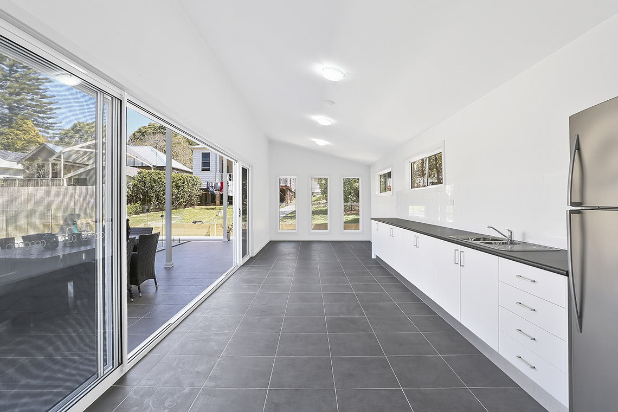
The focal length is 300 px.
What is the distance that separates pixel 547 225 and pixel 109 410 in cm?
339

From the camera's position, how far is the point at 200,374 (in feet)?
7.22

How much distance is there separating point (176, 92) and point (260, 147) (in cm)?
496

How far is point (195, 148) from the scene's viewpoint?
13352 mm

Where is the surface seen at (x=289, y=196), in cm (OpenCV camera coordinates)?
(-62, -31, 965)

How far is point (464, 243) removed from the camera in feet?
9.00

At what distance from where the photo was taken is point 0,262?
4.25 feet

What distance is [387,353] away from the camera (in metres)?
2.52

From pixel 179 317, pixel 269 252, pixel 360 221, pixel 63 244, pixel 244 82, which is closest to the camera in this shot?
pixel 63 244

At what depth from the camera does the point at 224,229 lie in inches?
390

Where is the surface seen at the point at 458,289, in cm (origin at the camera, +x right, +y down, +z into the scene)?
(141, 79, 283)

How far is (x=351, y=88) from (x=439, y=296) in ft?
9.01

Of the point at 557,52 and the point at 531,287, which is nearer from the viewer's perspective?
the point at 531,287

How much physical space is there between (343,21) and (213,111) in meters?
2.14

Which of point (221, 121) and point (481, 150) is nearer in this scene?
point (481, 150)

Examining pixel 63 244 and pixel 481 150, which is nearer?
pixel 63 244

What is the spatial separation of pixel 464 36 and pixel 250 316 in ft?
10.9

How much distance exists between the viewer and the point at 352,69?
337 cm

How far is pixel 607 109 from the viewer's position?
4.51 ft

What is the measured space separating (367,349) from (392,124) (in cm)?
365

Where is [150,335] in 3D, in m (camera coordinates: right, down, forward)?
(-1.49, 1.22, 2.82)

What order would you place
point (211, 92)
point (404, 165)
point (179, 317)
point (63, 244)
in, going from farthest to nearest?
point (404, 165) > point (211, 92) > point (179, 317) > point (63, 244)

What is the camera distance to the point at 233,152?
16.6 feet
